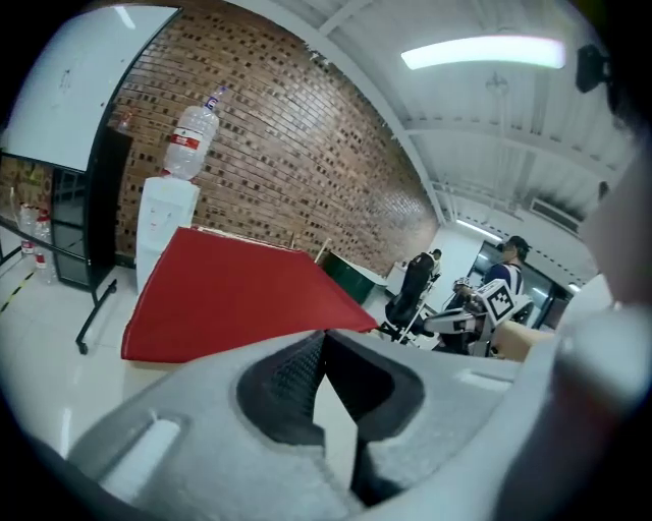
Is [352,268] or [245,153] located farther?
[352,268]

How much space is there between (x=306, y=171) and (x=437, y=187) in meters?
2.88

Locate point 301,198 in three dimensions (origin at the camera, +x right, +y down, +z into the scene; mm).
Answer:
(-253, -577, 1481)

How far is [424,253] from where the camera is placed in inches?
59.14

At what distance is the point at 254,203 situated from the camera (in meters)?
1.26

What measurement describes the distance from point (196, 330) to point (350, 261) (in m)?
2.26

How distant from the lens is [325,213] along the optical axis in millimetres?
1719

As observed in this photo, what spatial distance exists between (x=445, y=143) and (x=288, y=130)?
2352 millimetres

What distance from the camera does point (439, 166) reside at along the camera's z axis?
2319mm

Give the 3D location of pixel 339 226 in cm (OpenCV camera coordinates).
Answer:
(17.0, -38.0, 192.7)

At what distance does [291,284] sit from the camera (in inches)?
19.95

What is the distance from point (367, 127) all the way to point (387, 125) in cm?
40.7

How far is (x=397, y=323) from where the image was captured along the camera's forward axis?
150.5 centimetres

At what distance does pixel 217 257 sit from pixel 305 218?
49.58 inches

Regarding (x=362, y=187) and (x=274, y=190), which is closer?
(x=274, y=190)

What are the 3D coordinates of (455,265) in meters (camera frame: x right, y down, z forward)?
(3.678, 0.252, 3.624)

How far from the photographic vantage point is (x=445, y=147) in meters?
1.77

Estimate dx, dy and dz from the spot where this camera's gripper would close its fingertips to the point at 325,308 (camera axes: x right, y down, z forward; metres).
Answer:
(-0.010, 0.110, 0.353)

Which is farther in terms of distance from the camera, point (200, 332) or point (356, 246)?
point (356, 246)

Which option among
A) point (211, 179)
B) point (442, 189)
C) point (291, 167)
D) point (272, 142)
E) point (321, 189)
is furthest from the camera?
point (442, 189)

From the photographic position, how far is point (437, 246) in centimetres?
410.9

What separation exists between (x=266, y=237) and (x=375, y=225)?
162.6 cm

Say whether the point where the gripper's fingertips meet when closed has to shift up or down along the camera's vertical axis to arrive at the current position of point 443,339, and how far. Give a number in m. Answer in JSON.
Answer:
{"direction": "down", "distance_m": 0.129}

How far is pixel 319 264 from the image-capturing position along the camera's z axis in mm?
2030

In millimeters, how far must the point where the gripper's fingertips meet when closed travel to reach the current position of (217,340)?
230

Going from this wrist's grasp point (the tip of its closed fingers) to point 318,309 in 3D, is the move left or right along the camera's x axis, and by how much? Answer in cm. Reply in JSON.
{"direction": "left", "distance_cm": 3.1}

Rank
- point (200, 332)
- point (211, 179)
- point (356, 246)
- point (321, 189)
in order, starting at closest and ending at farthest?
point (200, 332)
point (211, 179)
point (321, 189)
point (356, 246)
